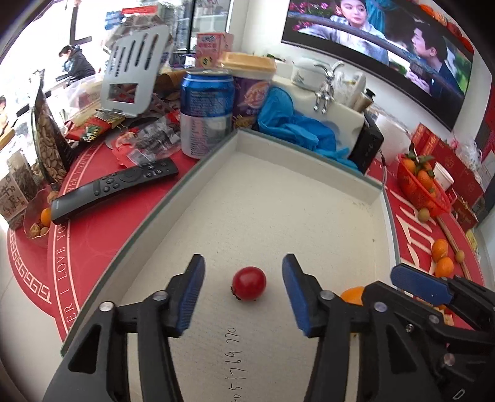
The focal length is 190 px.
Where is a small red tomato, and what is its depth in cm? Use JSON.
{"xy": [250, 280], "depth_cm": 12.3}
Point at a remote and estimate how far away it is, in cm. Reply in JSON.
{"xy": [79, 198], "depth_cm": 14.6}
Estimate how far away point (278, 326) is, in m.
0.118
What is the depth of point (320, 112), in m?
0.233
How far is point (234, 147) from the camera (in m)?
0.239
